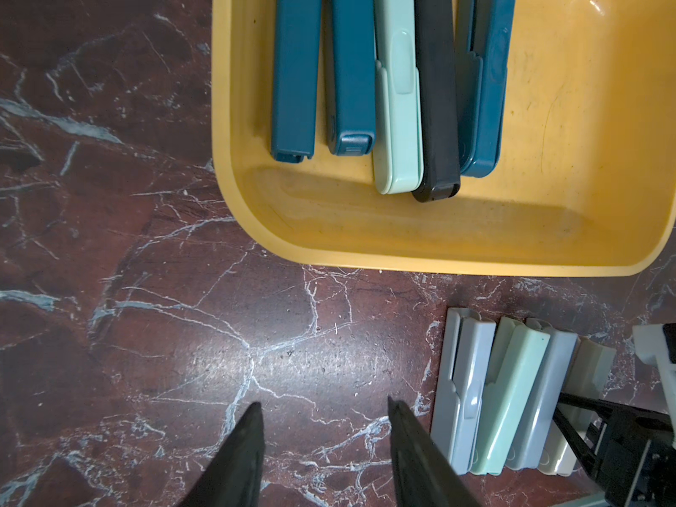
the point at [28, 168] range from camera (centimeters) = 15.9
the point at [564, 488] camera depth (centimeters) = 36.0
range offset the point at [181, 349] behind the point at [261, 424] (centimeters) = 10.9
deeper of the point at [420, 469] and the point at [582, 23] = point at [582, 23]
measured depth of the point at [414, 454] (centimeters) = 7.1
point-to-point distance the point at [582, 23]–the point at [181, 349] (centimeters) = 43.8
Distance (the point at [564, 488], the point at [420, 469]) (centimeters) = 44.9
